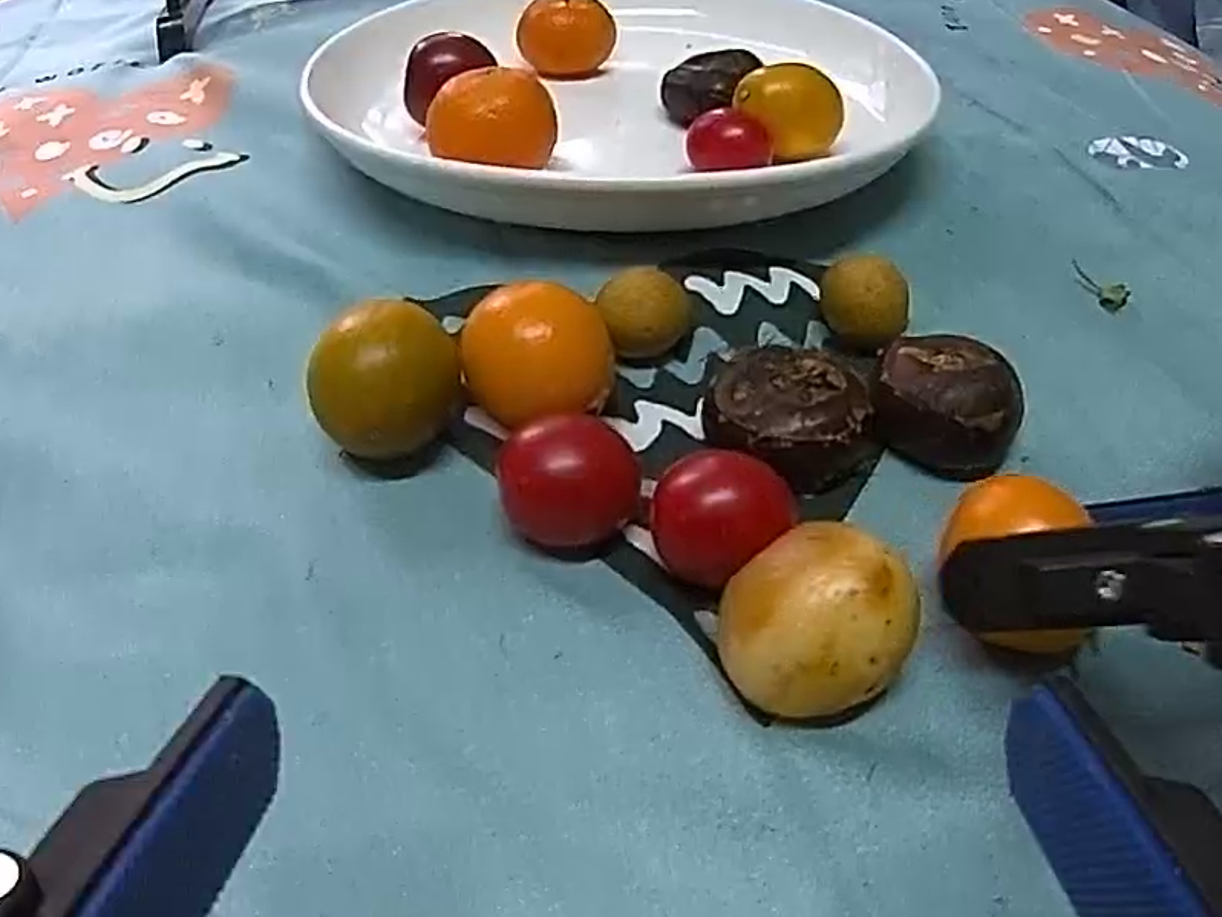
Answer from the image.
A scan reads the image's pixels row by row starting from the bottom. Which does it reach first, the red tomato at pixel (728, 507) or the yellow fruit at pixel (379, 369)?
Answer:
the red tomato
Numbering the items starting from the image's right edge, which gets number 1, the yellow fruit at pixel (379, 369) or the red tomato at pixel (728, 507)?
Answer:
the red tomato
When passing the yellow fruit at pixel (379, 369) over to the red tomato at pixel (728, 507), does the object travel rightward in the photo?
Answer:
yes
